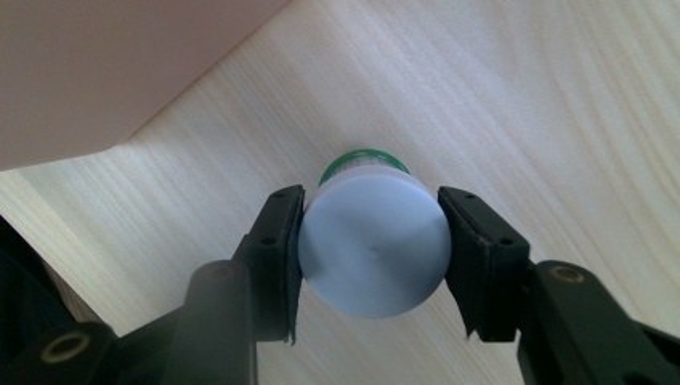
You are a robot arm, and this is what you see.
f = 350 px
> So is the spot at (x=283, y=244) further from the camera than 100 millimeters, would you say?
nope
> So is the spot at (x=238, y=292) further from the camera than 49 millimeters, would you say?
yep
> So is the small bottle located at (x=372, y=244) further from the camera than 200 millimeters, would you say?
nope
> So is the spot at (x=560, y=71) further from the camera than 400 millimeters, would you say?
nope
> So is the spot at (x=539, y=141) further from the camera than 300 millimeters, would you say?
nope
> So is the spot at (x=103, y=273) further from the camera than 80 millimeters, would you say?
yep
> need distance the small bottle located at (x=372, y=244) to the spot at (x=539, y=141)
111 millimeters
